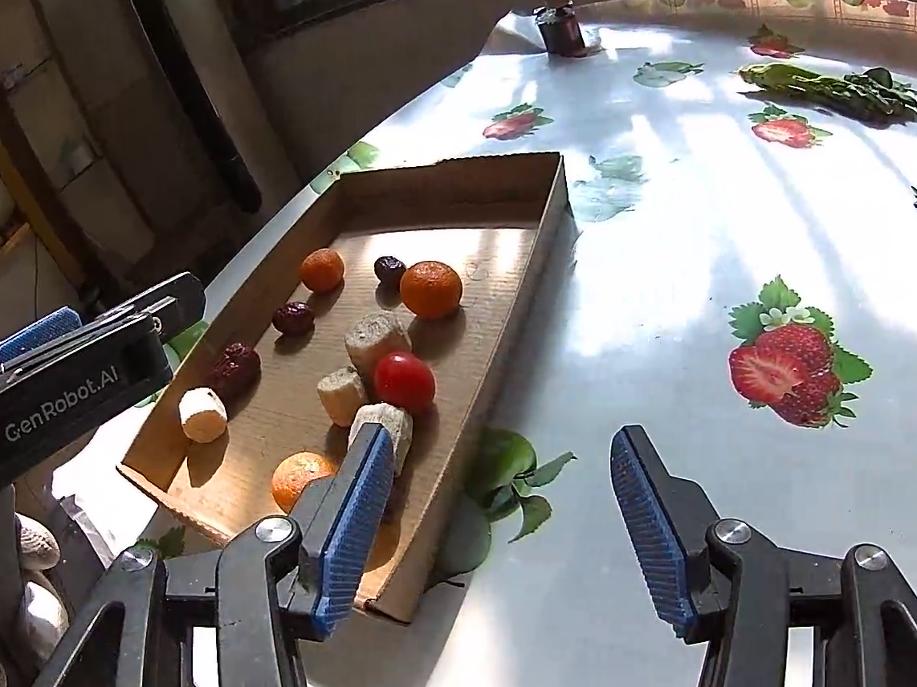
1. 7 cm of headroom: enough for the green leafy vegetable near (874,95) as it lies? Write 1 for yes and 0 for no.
1
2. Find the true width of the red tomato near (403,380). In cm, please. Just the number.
3.1
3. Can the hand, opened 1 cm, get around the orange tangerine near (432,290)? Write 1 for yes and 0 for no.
0
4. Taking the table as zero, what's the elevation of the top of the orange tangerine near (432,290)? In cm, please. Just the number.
3.0
